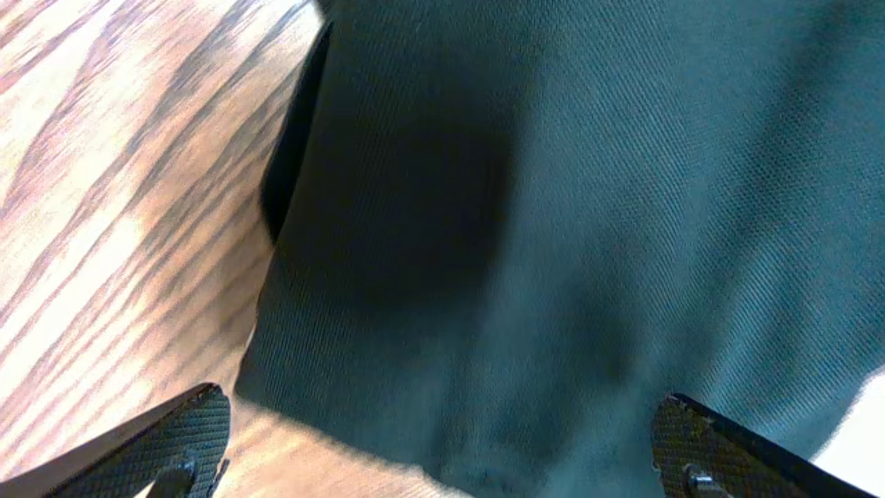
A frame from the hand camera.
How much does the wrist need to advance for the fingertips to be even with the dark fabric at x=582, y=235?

About 4.2 centimeters along the axis.

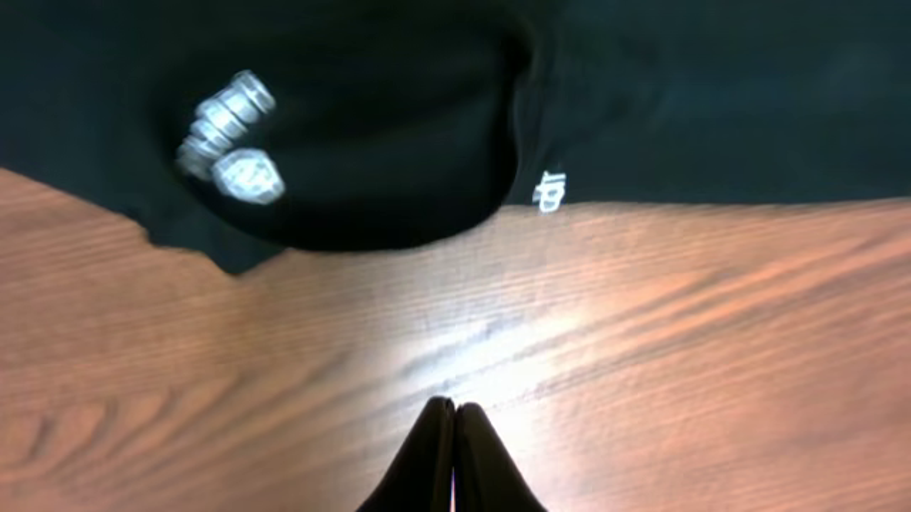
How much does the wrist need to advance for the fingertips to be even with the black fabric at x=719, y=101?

About 11.4 centimeters along the axis.

